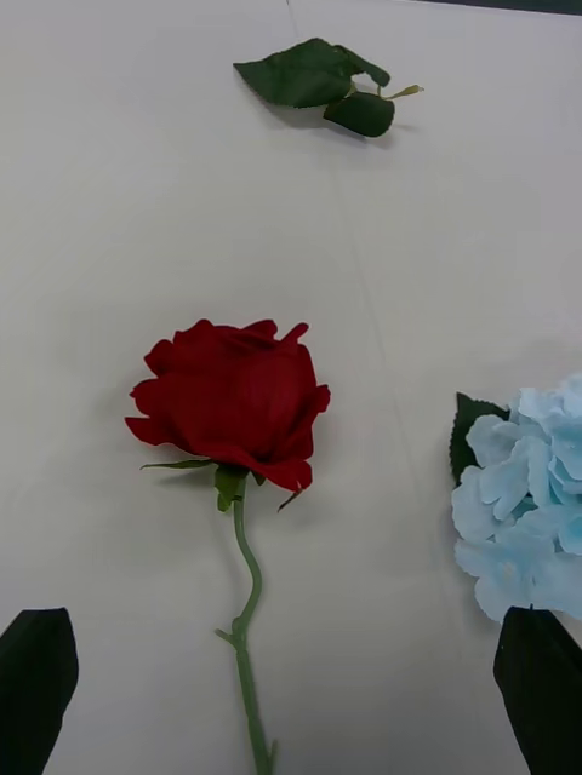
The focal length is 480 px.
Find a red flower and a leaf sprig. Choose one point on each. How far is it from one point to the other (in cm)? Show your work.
Red flower: at (255, 400), depth ≈ 19.9 cm
Leaf sprig: at (315, 70), depth ≈ 29.0 cm
Offset across the image ≈ 20.4 cm
Depth offset = 29.0 − 19.9 = 9.1 cm
Straight-line distance = √(offset across the image² + depth offset²) = √(20.4² + 9.1²) = 22.3 cm
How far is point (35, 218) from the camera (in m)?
0.248
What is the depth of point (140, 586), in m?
0.223
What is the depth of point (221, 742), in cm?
21.8
